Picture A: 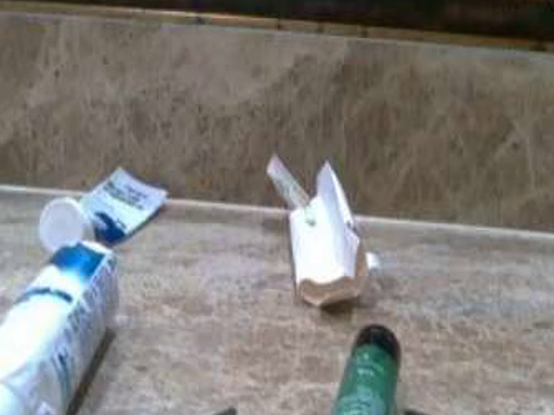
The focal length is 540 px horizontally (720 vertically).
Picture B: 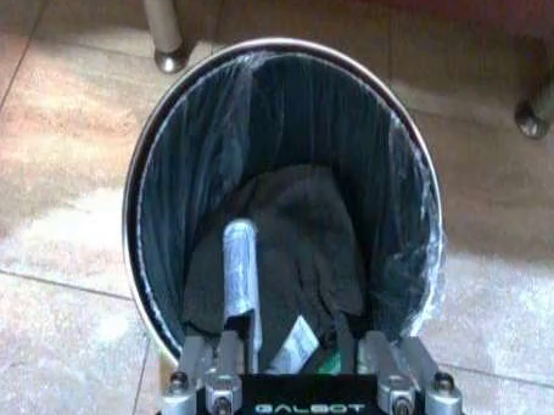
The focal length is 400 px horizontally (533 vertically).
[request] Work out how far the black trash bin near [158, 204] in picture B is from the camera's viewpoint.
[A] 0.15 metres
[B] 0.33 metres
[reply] [B]
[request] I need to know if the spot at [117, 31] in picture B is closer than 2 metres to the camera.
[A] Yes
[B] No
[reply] [A]
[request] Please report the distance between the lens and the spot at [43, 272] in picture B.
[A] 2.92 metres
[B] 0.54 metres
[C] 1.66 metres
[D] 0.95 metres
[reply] [B]
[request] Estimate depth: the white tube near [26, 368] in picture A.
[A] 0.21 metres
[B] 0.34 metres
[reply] [A]
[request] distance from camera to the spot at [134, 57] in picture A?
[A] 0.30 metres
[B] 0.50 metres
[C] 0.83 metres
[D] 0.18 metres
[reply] [B]
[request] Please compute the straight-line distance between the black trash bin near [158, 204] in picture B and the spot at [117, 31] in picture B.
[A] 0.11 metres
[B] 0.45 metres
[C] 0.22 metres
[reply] [B]
